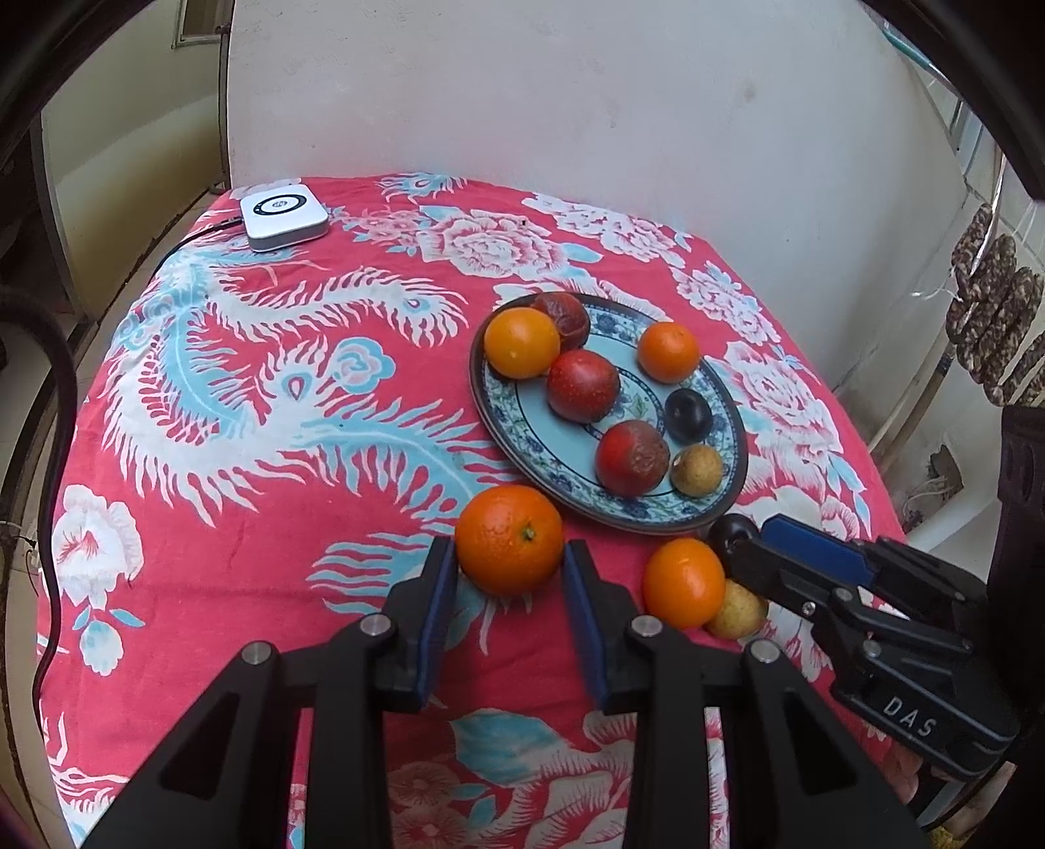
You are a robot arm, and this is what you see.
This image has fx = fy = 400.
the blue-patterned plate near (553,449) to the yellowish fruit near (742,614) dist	10 cm
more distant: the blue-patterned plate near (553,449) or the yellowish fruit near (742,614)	the blue-patterned plate
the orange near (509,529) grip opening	3 cm
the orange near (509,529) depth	11 cm
